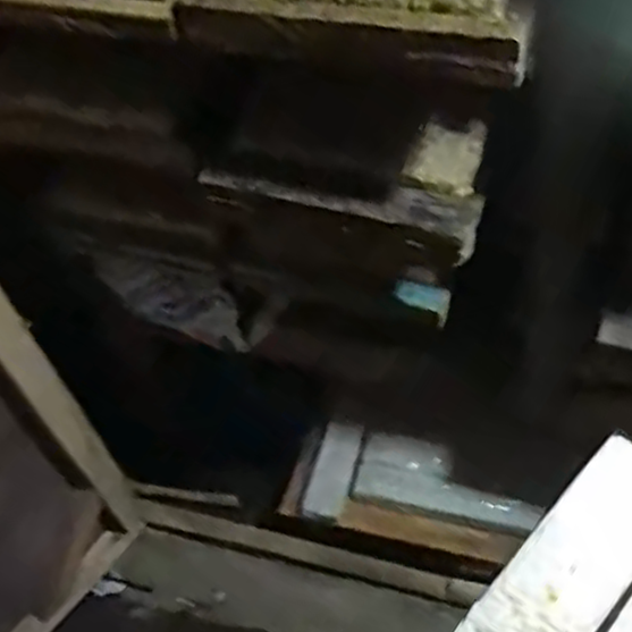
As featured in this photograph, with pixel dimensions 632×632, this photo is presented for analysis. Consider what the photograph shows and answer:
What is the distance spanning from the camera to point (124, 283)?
1259 mm

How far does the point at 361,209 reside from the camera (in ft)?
2.958

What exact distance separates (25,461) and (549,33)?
102.6 cm

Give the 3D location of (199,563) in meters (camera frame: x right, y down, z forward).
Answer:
(-0.237, 0.505, 1.660)

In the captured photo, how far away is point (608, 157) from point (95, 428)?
101.3 cm

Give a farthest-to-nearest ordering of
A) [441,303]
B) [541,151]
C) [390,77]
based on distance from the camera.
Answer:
[441,303], [541,151], [390,77]

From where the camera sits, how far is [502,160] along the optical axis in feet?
3.077

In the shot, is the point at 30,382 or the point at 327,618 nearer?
the point at 30,382

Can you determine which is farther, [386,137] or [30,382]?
[30,382]

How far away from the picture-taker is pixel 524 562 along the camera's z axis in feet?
1.627

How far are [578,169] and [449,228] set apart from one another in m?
0.189

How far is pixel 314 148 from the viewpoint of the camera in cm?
87.9

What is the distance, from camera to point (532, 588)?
0.487 m

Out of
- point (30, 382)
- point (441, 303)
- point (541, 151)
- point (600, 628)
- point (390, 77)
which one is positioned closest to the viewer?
point (600, 628)

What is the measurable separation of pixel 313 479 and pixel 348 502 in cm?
7.5

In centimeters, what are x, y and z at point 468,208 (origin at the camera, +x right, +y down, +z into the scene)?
(15.7, -11.0, 85.4)

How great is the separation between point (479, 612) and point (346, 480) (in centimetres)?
99.1

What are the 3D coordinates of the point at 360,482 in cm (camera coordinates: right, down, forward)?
(8.0, 30.0, 145.7)

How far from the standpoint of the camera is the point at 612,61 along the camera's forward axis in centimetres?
85.8

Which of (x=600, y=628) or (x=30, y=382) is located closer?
(x=600, y=628)

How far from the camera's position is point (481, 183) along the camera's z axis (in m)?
0.909

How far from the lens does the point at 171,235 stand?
118.2 centimetres

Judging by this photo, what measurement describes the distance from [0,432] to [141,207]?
43.5cm
